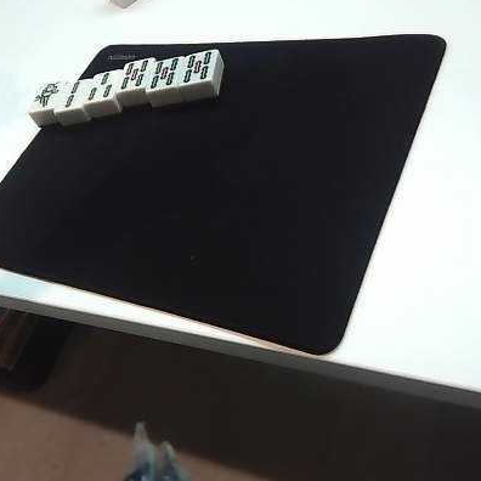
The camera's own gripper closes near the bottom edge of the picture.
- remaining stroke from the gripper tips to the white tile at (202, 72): 425 mm
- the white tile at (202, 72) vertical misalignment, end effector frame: down 40 mm
